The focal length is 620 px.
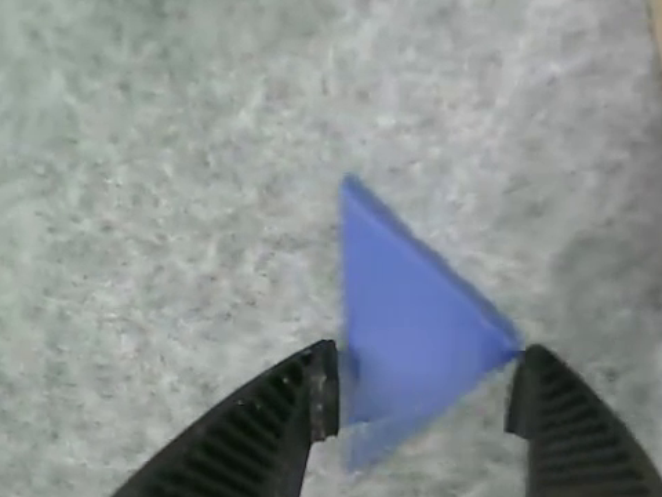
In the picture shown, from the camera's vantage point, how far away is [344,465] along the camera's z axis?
0.484 feet

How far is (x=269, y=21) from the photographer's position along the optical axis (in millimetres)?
106

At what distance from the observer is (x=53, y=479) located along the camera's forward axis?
155mm

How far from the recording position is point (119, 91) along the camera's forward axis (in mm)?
113

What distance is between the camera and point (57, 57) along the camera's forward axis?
0.11m

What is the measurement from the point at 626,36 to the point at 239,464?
0.304ft

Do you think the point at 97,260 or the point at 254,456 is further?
the point at 97,260

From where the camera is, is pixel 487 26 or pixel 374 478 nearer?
pixel 487 26

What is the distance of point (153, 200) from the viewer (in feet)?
0.40

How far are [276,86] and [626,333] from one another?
0.09 metres

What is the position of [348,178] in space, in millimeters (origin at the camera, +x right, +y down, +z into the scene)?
(3, -13, 116)

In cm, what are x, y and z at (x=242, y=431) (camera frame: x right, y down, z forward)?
(-1.4, 2.9, 9.9)

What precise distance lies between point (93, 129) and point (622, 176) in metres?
0.10

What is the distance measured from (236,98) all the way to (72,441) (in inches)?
3.59

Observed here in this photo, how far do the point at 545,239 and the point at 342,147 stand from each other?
4.3 cm

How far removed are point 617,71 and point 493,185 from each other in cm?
2.8

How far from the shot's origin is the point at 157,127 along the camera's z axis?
0.379ft

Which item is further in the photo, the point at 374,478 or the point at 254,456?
the point at 374,478

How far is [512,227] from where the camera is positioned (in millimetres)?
118

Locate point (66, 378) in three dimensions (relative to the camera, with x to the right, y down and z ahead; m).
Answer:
(-0.058, 0.029, 0.142)

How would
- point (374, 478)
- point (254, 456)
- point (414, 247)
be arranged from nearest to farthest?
point (254, 456), point (414, 247), point (374, 478)

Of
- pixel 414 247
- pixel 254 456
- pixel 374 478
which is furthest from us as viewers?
pixel 374 478

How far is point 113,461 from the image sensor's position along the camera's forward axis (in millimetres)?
152
